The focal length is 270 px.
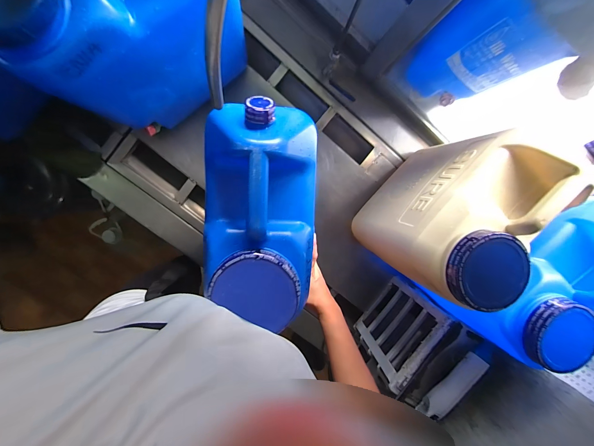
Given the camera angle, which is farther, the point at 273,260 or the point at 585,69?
the point at 585,69

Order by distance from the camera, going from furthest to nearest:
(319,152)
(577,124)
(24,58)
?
(577,124) > (319,152) > (24,58)

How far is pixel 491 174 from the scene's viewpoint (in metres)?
0.448

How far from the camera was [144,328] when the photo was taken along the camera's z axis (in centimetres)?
22.3

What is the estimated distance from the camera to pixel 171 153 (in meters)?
0.715

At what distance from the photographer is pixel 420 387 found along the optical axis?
587mm

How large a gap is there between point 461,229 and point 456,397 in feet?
1.281

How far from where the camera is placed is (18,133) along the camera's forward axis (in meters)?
0.651

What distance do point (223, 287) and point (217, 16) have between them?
0.939 feet

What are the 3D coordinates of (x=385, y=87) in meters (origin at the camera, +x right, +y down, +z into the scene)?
(0.234, -0.358, 0.708)

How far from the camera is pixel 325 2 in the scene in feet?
2.178

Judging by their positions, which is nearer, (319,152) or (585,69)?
(585,69)

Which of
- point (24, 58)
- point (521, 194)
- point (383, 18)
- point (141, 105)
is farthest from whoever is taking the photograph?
point (383, 18)

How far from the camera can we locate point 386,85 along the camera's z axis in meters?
0.704

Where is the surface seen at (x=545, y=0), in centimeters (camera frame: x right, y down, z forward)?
(36.1, -32.2, 38.8)

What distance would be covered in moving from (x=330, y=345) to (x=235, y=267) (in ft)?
0.915

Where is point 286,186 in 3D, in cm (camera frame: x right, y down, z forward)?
(-1.5, -5.4, 39.6)

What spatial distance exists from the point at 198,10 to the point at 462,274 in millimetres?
528

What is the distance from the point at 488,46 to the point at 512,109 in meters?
0.968

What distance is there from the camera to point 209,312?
289mm

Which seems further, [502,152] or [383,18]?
[383,18]

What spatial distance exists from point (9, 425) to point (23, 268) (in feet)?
4.890

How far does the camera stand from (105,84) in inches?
15.57
